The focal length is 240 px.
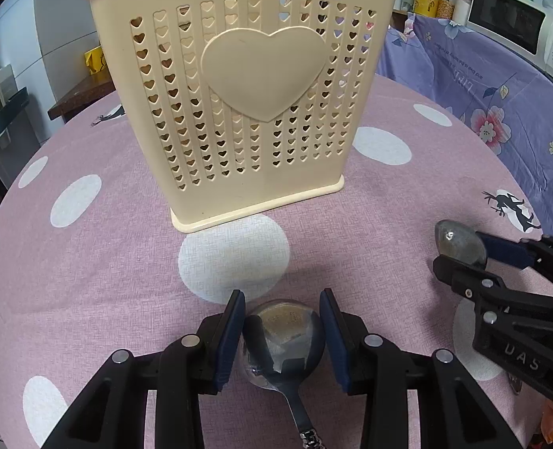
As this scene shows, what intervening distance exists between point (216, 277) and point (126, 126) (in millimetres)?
256

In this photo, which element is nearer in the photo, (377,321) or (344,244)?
(377,321)

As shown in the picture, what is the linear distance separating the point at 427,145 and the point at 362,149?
99mm

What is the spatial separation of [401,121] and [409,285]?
231 mm

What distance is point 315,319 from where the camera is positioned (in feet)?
0.350

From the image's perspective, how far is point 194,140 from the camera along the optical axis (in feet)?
0.355

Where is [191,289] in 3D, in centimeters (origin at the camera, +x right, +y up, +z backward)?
(-4.9, -3.7, -13.1)

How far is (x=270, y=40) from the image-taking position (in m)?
0.078

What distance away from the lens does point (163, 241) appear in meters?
0.151

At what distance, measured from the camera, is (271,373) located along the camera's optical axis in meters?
0.090

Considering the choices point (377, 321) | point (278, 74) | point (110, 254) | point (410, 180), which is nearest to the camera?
point (278, 74)

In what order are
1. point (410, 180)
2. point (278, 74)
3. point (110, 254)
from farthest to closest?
1. point (410, 180)
2. point (110, 254)
3. point (278, 74)

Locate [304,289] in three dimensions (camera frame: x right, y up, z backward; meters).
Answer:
(0.016, -0.036, -0.133)

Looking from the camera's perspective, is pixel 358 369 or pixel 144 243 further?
pixel 144 243

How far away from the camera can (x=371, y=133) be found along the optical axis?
236 mm

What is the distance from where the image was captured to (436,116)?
29.6 centimetres

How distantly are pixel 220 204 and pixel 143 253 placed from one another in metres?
0.063

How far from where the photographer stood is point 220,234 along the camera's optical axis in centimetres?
15.5

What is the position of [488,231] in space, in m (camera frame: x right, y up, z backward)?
(0.196, -0.004, -0.160)

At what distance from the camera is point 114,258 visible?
141 mm

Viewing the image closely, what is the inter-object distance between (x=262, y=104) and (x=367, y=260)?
4.30 inches

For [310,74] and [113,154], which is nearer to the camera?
[310,74]

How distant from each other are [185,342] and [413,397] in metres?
0.121
